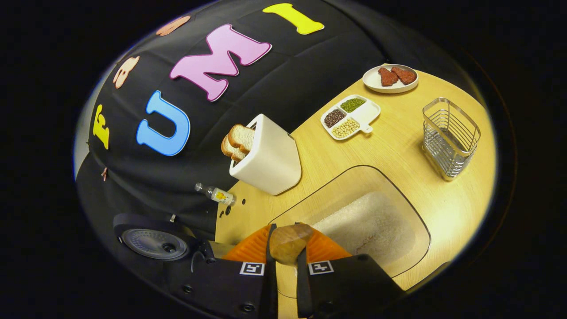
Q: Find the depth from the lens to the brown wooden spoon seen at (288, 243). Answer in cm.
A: 8.9 centimetres
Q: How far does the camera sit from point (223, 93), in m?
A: 0.458 metres
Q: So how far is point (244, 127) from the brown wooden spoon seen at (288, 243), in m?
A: 0.335 metres
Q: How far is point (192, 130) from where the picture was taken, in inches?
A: 20.4 inches
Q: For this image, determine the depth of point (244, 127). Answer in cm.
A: 35.5 centimetres
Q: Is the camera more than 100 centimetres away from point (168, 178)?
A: No
